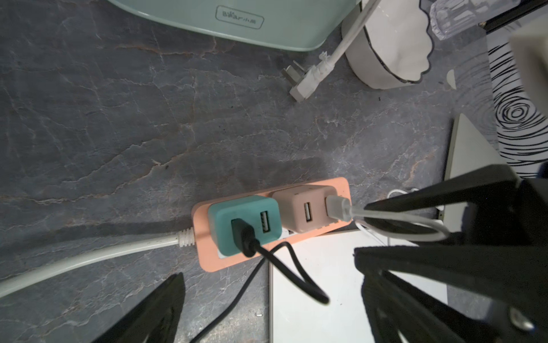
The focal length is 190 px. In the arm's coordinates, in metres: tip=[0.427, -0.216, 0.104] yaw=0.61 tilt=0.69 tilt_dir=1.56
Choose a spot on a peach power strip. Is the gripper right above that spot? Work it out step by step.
Peach power strip: at (212, 262)
Going straight down, the gripper lands at: (227, 238)
Offset right in the picture ~ -0.019 m
Offset up in the picture ~ -0.009 m
Picture right, in the arm's axes = (cos(yaw), sin(yaw)) = (cos(0.61), sin(0.61)) = (0.820, 0.573)
Picture up, in the arm's axes = (-sin(yaw), cos(yaw)) = (-0.573, 0.820)
Move = offset right * picture right + offset up * picture up = -0.019 * (0.820, 0.573) + (-0.009) * (-0.573, 0.820) = (-0.010, -0.018) m
New position = tip + move = (0.427, -0.216) + (-0.010, -0.018) = (0.417, -0.234) m
Length of the move = sqrt((-0.010)**2 + (-0.018)**2) = 0.021 m
Lined up (within 0.02 m)? 0.021 >= 0.02, so no
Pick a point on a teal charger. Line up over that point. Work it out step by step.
Teal charger: at (255, 209)
Going straight down, the gripper lands at: (227, 238)
Offset right in the picture ~ -0.001 m
Offset up in the picture ~ 0.032 m
Picture right, in the arm's axes = (cos(yaw), sin(yaw)) = (cos(0.61), sin(0.61)) = (0.820, 0.573)
Picture up, in the arm's axes = (-sin(yaw), cos(yaw)) = (-0.573, 0.820)
Move = offset right * picture right + offset up * picture up = -0.001 * (0.820, 0.573) + 0.032 * (-0.573, 0.820) = (-0.019, 0.026) m
New position = tip + move = (0.427, -0.216) + (-0.019, 0.026) = (0.408, -0.190) m
Length of the move = sqrt((-0.019)**2 + 0.026**2) = 0.032 m
Lined up to begin with (within 0.02 m)? 0.032 >= 0.02, so no
